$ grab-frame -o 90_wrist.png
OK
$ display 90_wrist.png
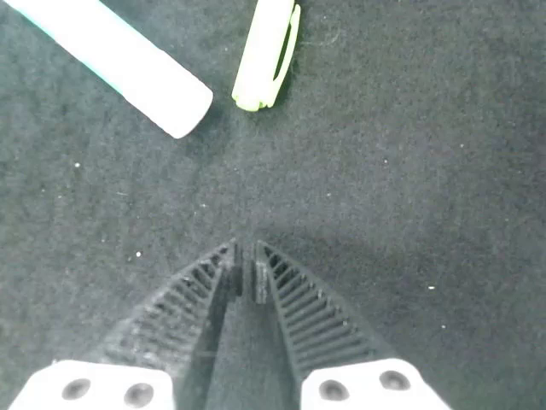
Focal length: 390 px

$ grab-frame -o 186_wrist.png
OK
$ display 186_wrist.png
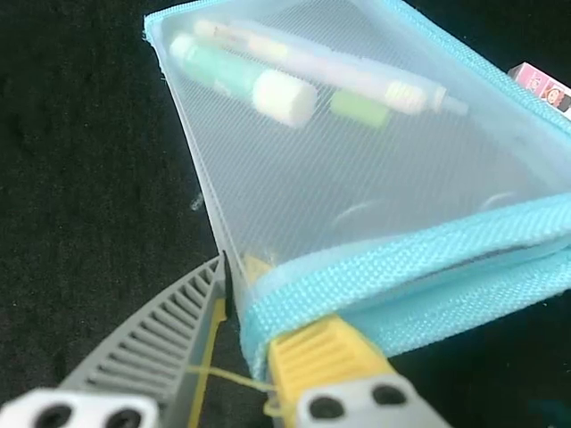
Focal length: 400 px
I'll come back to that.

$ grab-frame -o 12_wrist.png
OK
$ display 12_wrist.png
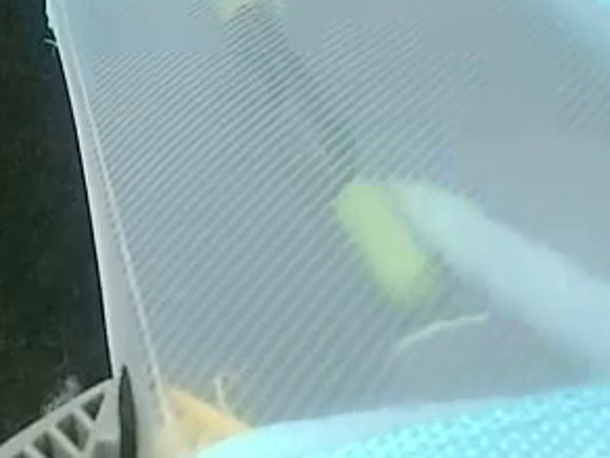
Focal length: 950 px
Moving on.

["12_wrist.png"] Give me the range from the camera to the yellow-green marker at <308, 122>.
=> Looking through the camera, the yellow-green marker at <308, 122> is about 23.7 centimetres away.
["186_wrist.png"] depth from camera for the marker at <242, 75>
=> In camera coordinates, the marker at <242, 75> has a depth of 20.4 centimetres.
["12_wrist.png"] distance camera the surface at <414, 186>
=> In camera coordinates, the surface at <414, 186> has a depth of 22.7 centimetres.
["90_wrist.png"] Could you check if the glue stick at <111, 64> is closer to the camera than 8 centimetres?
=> nope
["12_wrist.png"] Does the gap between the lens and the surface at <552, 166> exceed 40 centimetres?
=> nope
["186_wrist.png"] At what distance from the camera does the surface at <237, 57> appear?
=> The depth of the surface at <237, 57> is 20.8 centimetres.
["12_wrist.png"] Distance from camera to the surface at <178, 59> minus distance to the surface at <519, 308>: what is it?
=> The additional distance from the camera to the surface at <178, 59>, beyond the surface at <519, 308>, is 4.2 centimetres.
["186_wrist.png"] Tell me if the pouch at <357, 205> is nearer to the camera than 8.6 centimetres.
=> nope
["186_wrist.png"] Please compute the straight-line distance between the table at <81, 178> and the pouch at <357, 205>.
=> The vector from the table at <81, 178> to the pouch at <357, 205> has a length of 17.6 centimetres.
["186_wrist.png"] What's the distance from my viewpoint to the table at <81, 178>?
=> The table at <81, 178> has a depth from the camera of 25.3 centimetres.
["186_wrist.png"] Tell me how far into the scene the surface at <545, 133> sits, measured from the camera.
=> The surface at <545, 133> lies at roughly 16.5 centimetres from the camera.
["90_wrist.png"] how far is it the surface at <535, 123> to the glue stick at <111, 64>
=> The surface at <535, 123> and the glue stick at <111, 64> are 15.9 centimetres apart.
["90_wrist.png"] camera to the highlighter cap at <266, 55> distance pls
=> The range from the camera to the highlighter cap at <266, 55> is 14.2 centimetres.
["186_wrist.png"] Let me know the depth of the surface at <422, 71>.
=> The distance between the camera and the surface at <422, 71> comes out to 19.7 centimetres.
